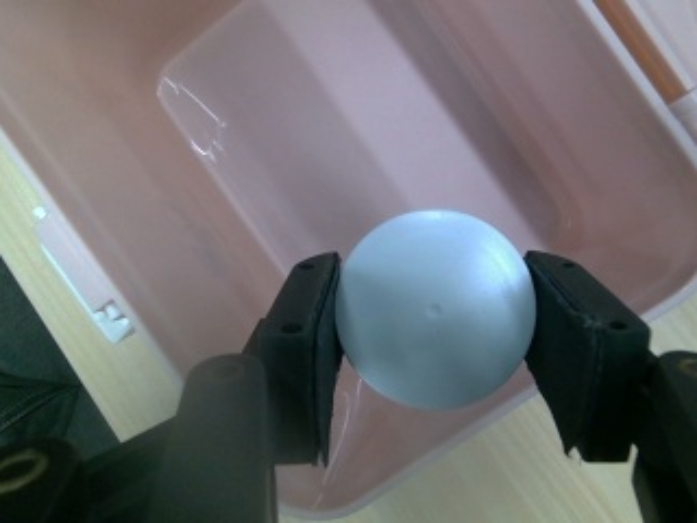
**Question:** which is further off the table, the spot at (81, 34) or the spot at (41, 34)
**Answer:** the spot at (41, 34)

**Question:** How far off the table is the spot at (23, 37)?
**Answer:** roughly 9.0 centimeters

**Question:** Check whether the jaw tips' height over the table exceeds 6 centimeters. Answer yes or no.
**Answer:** yes

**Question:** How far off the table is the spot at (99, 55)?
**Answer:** roughly 4.7 centimeters

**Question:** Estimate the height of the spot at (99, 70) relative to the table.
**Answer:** roughly 4.7 centimeters

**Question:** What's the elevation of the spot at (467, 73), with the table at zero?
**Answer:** roughly 0.0 centimeters

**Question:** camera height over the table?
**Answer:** roughly 25.9 centimeters

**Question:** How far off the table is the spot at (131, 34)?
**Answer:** roughly 3.5 centimeters

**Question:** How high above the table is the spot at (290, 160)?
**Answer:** roughly 0.0 centimeters

